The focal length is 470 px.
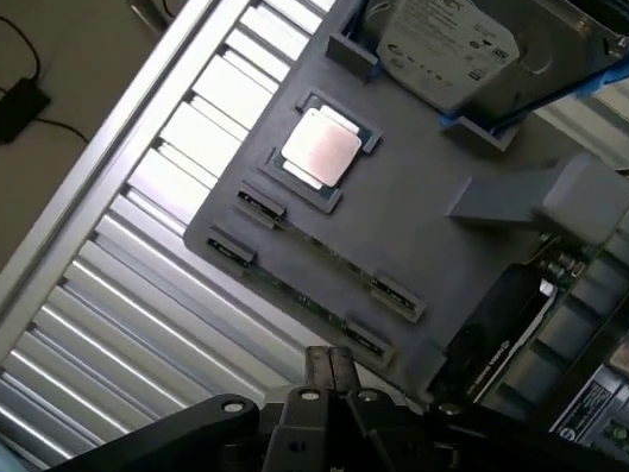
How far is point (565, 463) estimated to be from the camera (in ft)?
0.28

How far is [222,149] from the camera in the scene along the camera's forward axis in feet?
1.05

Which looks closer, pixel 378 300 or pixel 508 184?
pixel 508 184

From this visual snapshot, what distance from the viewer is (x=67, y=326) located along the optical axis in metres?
0.33

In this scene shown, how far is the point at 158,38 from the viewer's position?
1116mm

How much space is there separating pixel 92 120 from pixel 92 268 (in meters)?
0.94

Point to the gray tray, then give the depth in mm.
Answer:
(422, 216), 322 mm

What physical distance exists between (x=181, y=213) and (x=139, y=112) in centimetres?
7.8

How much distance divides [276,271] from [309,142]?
90 millimetres

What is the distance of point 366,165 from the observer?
318 mm

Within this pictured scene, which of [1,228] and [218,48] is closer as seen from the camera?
[218,48]

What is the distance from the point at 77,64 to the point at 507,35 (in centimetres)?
118.1

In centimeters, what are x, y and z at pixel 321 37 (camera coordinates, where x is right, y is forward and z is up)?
(0.5, 31.4, 13.5)

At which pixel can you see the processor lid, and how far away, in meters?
(322, 148), 0.304 meters

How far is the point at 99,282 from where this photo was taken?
1.063ft

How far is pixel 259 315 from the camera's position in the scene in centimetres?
32.9

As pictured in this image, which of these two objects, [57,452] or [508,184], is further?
[57,452]

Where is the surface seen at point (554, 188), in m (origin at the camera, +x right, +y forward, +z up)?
(0.095, 0.189, 0.019)

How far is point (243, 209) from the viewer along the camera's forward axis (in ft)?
0.97
